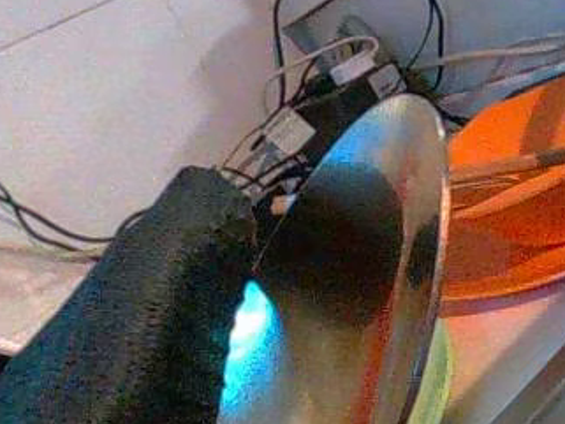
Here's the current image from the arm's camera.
* **the spot at <22, 421> observed depth:** 6.3 cm
* **nearer to lens (the spot at <277, 97> / the spot at <18, 141>):** The spot at <18, 141>
* **3D dist the spot at <447, 354> to the spot at <7, 20>:** 65.6 cm
* **depth to the spot at <7, 20>:** 79.5 cm
